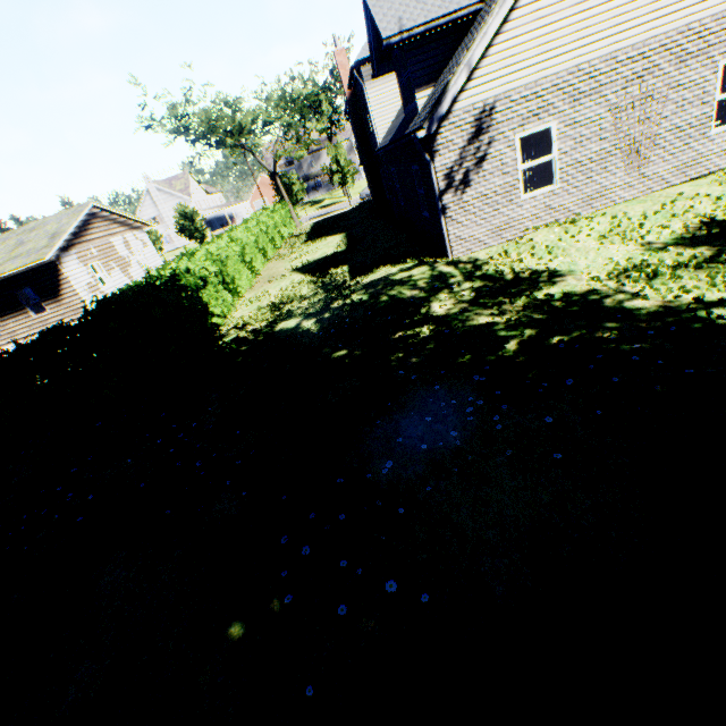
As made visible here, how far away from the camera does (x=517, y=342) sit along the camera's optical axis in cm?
595

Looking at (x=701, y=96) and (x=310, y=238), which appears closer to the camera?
(x=701, y=96)

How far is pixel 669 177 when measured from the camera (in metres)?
9.91

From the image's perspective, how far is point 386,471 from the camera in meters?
4.38

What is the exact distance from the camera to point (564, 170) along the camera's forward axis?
966cm

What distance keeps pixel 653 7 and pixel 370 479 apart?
12092 mm

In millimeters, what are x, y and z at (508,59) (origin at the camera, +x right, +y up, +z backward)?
(3404, 7086, -8477)

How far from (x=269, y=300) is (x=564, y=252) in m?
9.76

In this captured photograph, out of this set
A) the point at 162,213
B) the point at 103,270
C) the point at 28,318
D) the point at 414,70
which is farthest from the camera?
the point at 162,213

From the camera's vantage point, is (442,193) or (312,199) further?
(312,199)

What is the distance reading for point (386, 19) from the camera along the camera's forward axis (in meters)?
9.06

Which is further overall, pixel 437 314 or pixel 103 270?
pixel 103 270

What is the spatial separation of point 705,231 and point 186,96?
3257 centimetres

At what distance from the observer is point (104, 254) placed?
22.7 meters

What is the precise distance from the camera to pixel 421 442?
186 inches

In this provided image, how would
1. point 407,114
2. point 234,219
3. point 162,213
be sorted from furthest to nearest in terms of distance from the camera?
point 234,219
point 162,213
point 407,114

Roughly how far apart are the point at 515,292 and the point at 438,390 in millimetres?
3504

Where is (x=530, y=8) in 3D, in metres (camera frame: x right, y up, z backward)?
(3.72, 7.89, -8.08)

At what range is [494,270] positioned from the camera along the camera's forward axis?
337 inches

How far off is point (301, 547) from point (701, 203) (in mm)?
10953

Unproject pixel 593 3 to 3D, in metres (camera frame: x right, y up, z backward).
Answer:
(5.16, 8.03, -8.12)

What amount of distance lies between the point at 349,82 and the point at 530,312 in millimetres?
18131

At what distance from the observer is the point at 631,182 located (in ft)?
32.5
